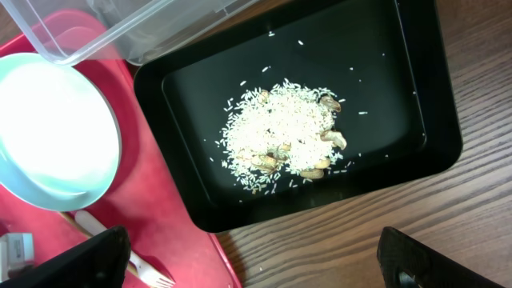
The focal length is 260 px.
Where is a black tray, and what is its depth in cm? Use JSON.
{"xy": [400, 160], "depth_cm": 27.2}
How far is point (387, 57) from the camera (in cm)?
25.0
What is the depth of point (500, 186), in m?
0.270
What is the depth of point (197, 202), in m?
0.294
